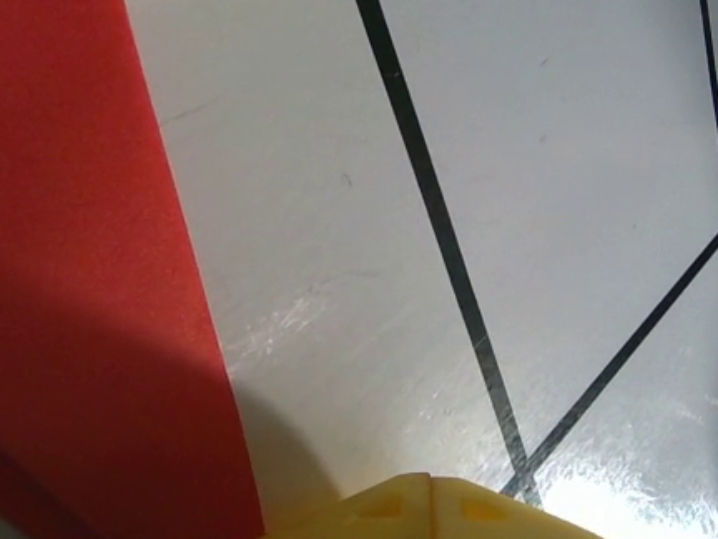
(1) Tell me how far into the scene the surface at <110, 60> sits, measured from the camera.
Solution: 0.063 m
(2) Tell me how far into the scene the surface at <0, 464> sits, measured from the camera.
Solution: 0.064 m
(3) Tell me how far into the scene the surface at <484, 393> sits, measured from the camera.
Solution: 0.109 m
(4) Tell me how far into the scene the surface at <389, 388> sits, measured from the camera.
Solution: 0.095 m
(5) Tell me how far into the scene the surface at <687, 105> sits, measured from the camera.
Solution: 0.146 m
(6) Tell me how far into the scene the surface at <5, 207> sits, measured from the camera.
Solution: 0.059 m
